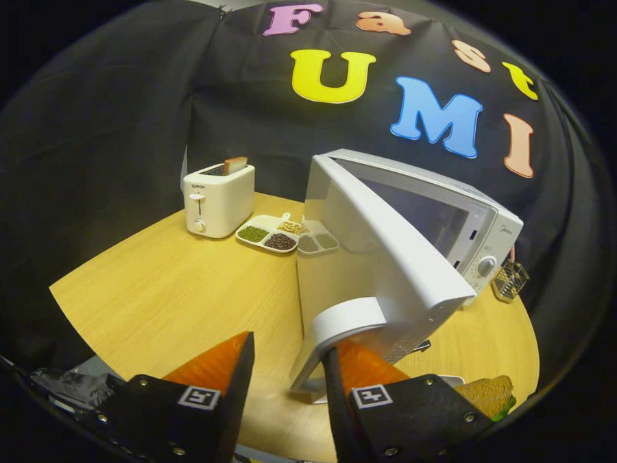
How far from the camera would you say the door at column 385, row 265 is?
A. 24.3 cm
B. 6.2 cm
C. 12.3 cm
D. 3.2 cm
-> C. 12.3 cm
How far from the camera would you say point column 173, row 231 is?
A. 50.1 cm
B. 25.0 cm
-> A. 50.1 cm
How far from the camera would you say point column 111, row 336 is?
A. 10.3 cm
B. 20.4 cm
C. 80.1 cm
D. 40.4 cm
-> B. 20.4 cm
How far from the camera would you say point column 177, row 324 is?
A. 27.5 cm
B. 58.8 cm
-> A. 27.5 cm
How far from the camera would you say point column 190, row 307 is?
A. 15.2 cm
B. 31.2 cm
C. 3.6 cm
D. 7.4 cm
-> B. 31.2 cm
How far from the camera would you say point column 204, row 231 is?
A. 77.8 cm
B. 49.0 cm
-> B. 49.0 cm
